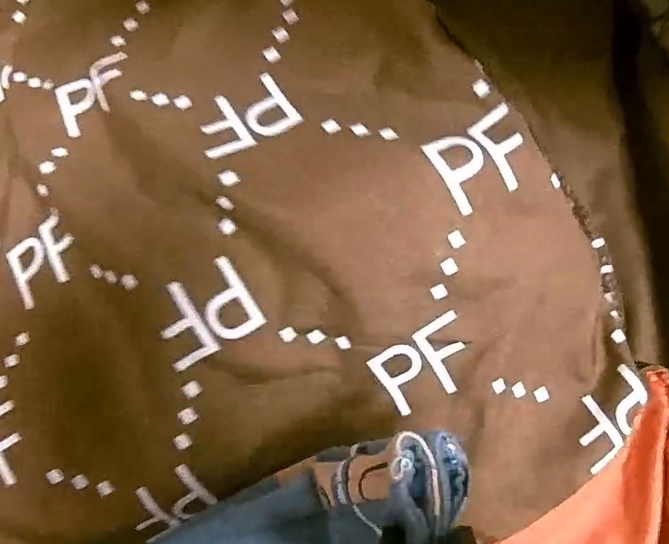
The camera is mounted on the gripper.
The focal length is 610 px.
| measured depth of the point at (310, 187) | 20.4 cm |
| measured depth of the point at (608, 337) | 21.1 cm |
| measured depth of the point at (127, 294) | 21.3 cm |
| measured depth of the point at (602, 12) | 24.0 cm |
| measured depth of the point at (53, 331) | 21.4 cm |
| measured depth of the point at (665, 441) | 19.3 cm |
